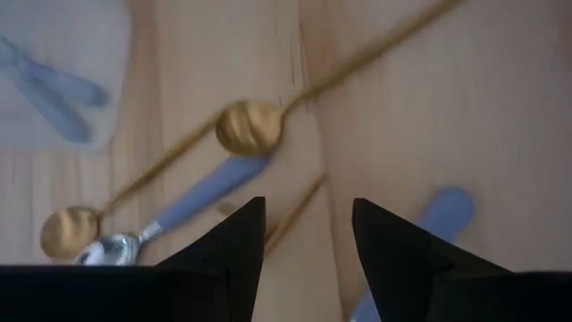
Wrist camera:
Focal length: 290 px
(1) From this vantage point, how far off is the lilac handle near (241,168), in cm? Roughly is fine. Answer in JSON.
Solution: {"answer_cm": 18}
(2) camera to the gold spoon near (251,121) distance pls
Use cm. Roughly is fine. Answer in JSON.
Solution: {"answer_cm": 17}
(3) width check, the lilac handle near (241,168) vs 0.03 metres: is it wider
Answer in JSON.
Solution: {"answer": false}
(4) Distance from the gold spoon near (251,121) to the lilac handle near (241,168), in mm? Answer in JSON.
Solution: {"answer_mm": 31}
